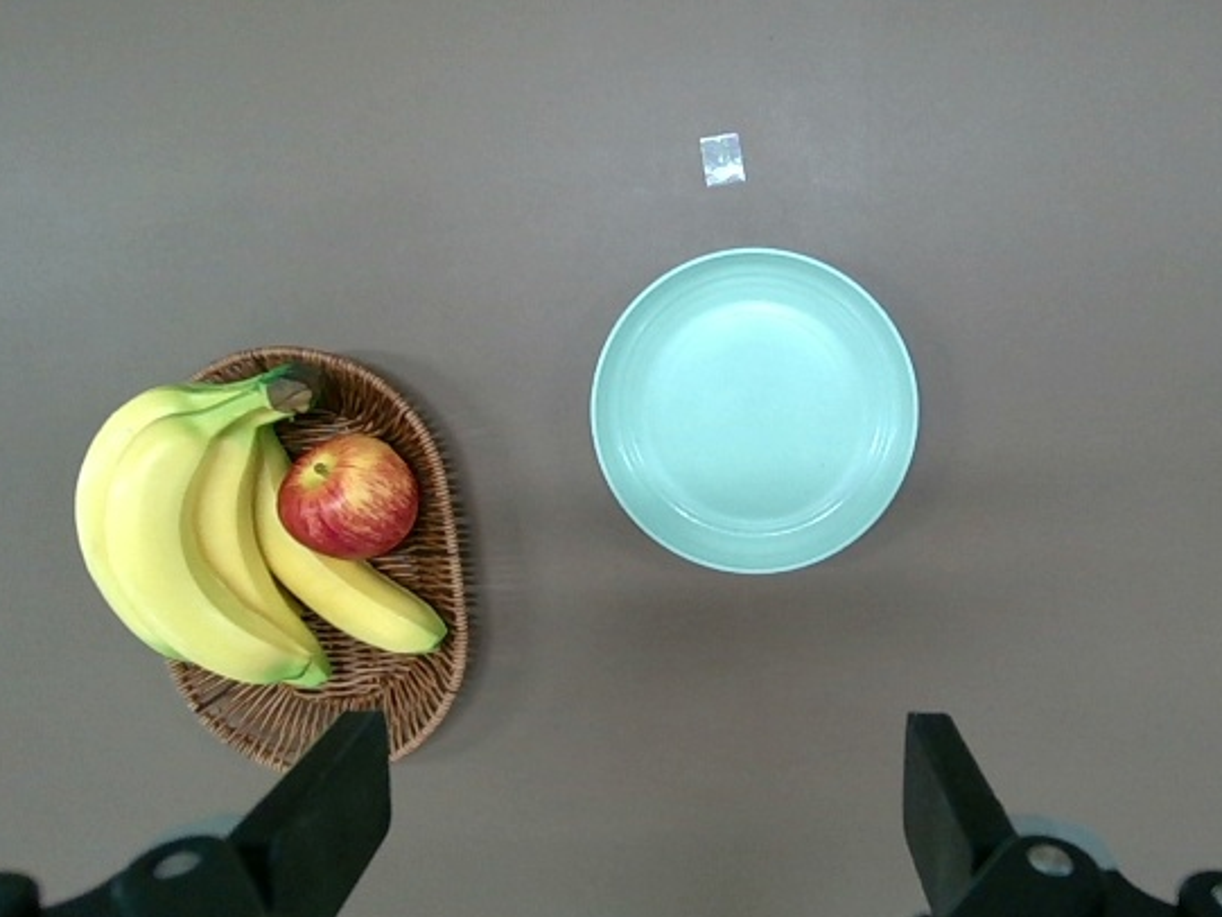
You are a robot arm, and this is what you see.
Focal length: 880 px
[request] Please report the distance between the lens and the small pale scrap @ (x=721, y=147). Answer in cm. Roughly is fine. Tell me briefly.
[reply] Along the camera's viewing axis, the small pale scrap @ (x=721, y=147) is 54 centimeters out.
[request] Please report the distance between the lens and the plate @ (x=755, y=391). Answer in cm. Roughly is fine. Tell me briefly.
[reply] Along the camera's viewing axis, the plate @ (x=755, y=391) is 55 centimeters out.
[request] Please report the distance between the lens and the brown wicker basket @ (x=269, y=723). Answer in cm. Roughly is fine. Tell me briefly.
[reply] Along the camera's viewing axis, the brown wicker basket @ (x=269, y=723) is 58 centimeters out.
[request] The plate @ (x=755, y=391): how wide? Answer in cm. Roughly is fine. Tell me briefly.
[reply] The plate @ (x=755, y=391) measures 20 centimeters across.
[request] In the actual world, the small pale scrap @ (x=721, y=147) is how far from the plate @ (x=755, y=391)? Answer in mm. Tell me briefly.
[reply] The distance of the small pale scrap @ (x=721, y=147) from the plate @ (x=755, y=391) is about 151 millimeters.
